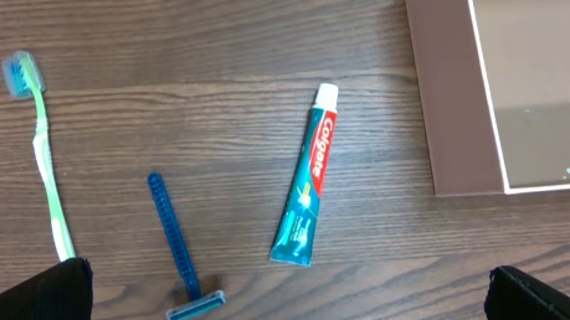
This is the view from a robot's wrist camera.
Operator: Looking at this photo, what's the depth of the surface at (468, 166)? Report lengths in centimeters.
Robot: Approx. 27.0 centimeters.
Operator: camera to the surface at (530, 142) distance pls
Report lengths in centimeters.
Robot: Approx. 34.4 centimeters.
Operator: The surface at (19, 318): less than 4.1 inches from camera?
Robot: Yep.
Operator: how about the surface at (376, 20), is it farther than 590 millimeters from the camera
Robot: Nope.
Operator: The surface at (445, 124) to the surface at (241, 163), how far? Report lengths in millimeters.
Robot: Approx. 162 millimeters.
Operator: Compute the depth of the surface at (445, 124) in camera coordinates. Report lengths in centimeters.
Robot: Approx. 29.7 centimeters.
